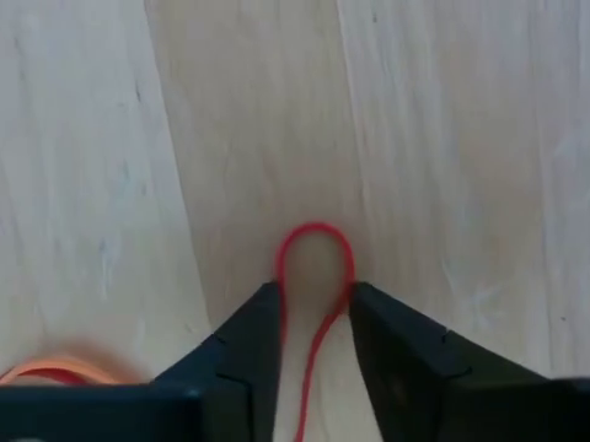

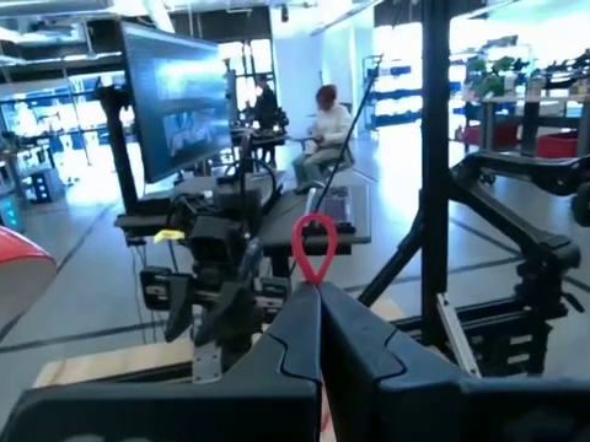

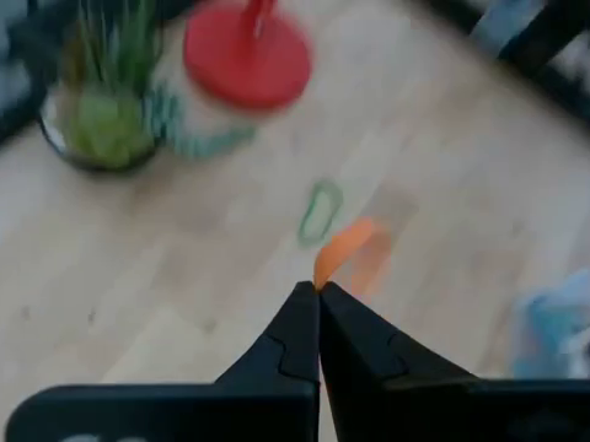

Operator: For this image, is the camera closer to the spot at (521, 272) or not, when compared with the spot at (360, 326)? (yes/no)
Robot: no
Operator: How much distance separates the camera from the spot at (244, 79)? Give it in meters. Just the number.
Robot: 0.419
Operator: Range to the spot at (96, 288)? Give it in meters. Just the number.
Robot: 0.334
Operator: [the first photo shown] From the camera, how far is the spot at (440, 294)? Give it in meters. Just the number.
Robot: 0.104
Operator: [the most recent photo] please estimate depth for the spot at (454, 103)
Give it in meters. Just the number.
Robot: 0.531
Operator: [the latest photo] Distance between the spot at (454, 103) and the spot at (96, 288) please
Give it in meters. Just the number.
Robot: 0.478
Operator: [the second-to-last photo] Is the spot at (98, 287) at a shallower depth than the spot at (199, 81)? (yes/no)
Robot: no
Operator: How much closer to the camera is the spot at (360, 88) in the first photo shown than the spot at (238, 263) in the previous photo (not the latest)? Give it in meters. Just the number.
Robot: 0.369
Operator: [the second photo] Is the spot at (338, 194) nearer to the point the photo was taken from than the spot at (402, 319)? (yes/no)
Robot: no
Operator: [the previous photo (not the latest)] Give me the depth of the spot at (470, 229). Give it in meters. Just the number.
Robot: 3.410
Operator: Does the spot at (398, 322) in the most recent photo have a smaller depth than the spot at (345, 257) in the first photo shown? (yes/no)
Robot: no
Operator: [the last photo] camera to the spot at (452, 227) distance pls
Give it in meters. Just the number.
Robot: 0.458
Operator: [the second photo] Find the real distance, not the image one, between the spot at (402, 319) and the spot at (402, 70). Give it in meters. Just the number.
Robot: 4.929
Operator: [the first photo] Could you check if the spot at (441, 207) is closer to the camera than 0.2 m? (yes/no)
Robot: yes
